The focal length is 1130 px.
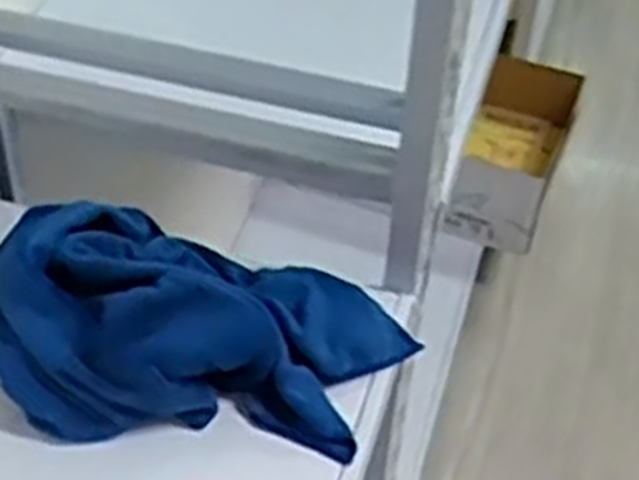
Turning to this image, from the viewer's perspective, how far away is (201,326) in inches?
27.72

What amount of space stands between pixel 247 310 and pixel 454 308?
1358mm

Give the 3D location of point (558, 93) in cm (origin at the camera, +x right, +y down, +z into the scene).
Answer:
(46.9, -28.7, 224.0)

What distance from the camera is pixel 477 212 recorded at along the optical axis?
80.97 inches

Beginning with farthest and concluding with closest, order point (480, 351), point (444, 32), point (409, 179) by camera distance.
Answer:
point (480, 351), point (409, 179), point (444, 32)

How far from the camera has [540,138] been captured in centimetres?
233.4

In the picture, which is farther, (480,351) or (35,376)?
(480,351)

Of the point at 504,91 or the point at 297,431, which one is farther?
the point at 504,91

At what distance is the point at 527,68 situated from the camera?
224.2cm

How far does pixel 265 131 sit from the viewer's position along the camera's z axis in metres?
0.797

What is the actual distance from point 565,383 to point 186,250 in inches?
59.99

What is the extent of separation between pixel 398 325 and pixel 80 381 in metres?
0.226

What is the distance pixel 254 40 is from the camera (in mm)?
822

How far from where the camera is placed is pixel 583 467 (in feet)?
6.629

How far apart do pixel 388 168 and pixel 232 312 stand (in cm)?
15.0

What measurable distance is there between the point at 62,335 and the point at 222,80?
0.259 metres

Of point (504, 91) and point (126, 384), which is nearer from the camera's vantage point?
point (126, 384)

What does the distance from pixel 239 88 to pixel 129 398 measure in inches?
10.94

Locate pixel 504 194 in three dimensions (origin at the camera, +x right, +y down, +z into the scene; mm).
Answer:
(324, -80, 1999)

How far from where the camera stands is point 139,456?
731 mm

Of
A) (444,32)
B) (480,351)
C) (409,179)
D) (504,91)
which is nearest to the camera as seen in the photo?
(444,32)

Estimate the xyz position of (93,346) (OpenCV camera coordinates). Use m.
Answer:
(-0.141, 0.067, 0.702)

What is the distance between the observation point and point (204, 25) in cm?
83.7
